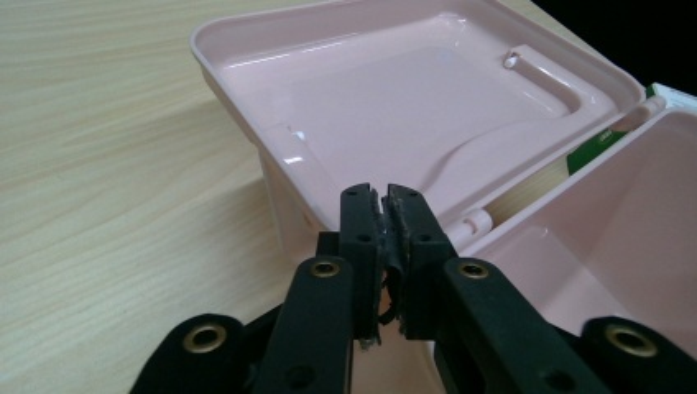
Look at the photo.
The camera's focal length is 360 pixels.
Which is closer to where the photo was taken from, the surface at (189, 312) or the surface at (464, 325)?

surface at (464, 325)

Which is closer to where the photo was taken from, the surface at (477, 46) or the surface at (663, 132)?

surface at (663, 132)

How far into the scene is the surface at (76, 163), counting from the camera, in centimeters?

23.4

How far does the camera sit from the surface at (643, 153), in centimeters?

20.4

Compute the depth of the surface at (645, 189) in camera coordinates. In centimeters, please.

21.8

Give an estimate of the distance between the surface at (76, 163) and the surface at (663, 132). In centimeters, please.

35.5

